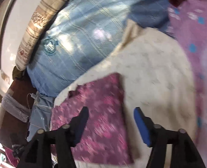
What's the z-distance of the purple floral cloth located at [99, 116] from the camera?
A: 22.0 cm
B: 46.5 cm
A
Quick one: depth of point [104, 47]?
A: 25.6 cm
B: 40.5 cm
B
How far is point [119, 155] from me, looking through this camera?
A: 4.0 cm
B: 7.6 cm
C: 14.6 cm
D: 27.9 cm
C
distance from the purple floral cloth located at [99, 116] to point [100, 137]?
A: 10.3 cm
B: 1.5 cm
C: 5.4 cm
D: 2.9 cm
C
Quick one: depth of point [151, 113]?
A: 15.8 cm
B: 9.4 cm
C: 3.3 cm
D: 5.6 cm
A
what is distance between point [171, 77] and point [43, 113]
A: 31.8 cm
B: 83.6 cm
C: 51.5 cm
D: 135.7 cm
B
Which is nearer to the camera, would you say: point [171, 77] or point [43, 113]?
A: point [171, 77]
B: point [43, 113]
A
